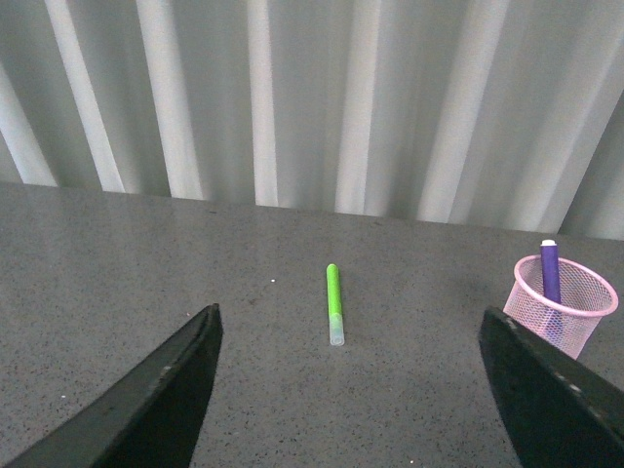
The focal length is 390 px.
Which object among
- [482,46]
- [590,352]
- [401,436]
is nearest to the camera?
[401,436]

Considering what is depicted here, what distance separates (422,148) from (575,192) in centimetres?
26.0

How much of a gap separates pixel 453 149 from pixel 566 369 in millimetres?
581

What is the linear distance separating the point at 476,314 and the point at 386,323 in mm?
118

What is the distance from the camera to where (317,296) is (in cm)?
49.4

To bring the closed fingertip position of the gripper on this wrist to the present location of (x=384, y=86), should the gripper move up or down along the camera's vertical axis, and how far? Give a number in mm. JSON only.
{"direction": "up", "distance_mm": 243}

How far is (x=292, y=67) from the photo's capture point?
1.881 feet

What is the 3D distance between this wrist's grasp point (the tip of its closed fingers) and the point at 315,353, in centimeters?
32.7

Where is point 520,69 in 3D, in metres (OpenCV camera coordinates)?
(0.304, -0.249, 0.564)

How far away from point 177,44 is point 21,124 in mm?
331

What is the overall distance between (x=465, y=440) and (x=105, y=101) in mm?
675

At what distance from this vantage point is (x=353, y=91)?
577 mm

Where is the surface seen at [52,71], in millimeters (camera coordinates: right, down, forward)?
(-429, -277, 634)

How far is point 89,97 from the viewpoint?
23.94 inches

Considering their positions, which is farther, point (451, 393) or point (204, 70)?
point (204, 70)

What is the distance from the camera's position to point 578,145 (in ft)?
1.877

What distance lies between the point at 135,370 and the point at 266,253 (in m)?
0.502

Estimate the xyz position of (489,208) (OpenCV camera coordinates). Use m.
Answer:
(0.321, -0.057, 0.701)

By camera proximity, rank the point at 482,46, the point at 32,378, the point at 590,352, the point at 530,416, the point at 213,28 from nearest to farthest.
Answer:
the point at 530,416 → the point at 32,378 → the point at 590,352 → the point at 482,46 → the point at 213,28

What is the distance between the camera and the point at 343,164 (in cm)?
65.1

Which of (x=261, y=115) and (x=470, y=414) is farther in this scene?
(x=261, y=115)

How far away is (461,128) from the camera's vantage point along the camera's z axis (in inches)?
22.92

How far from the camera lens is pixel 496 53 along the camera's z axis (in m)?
0.518

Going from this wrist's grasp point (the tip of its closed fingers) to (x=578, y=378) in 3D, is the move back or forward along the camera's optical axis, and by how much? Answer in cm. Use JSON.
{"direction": "back", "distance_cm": 3.0}

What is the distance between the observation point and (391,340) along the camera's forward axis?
436 millimetres

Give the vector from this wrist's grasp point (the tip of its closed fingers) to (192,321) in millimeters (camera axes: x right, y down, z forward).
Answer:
(-37, -2, -11)
